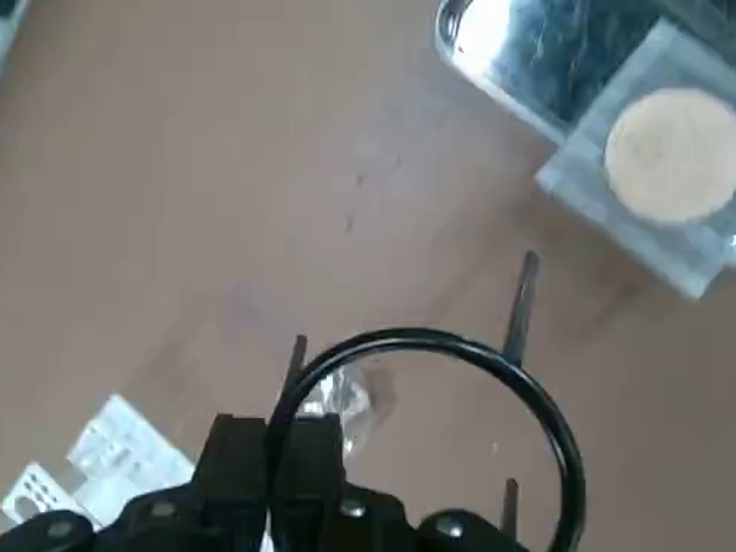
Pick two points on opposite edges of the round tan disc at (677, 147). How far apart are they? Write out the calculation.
Physical size ~ 8.3 cm
Opposite edges: (677, 89), (677, 223)
Size in the image = 223 - 89 = 134 px
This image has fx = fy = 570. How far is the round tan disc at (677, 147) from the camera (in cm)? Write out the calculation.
Distance from the camera = focal length * physical size / size in the image = 570 * 8.3 / 134 = 35.3 cm
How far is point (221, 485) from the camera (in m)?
0.111
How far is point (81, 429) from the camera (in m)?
0.578
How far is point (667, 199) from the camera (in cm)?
35.2
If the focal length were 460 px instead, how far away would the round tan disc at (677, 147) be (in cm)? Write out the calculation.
Distance from the camera = focal length * physical size / size in the image = 460 * 8.3 / 134 = 28.5 cm
